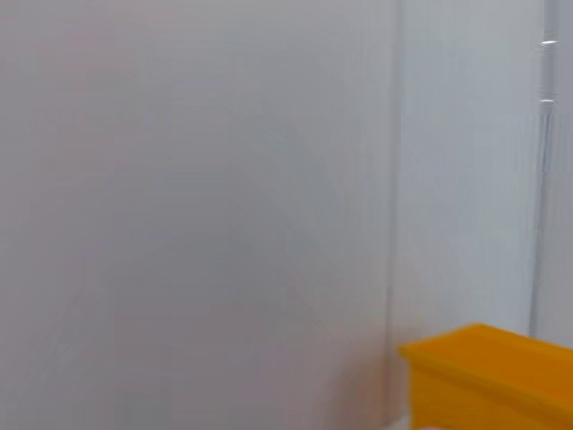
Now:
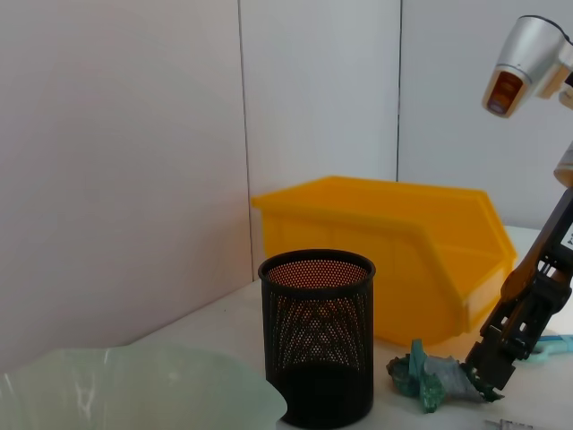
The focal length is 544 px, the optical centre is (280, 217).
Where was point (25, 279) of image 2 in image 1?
[164, 413]
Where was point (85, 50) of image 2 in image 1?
[252, 190]
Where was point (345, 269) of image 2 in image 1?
out of view
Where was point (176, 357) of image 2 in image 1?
out of view
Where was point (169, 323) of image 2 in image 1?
out of view
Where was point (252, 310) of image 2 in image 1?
out of view
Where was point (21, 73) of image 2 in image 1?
[196, 212]
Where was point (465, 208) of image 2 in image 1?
out of view
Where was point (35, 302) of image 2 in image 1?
out of view
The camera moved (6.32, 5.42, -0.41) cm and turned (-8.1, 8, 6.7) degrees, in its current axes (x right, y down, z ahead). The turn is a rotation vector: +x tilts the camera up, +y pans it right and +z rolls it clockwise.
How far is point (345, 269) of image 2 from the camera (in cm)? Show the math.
Same point in image 1: out of view, so can't triangulate
Depth ≈ 42.0 cm
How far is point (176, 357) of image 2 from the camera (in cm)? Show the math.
Same point in image 1: out of view, so can't triangulate
Depth ≈ 38.3 cm
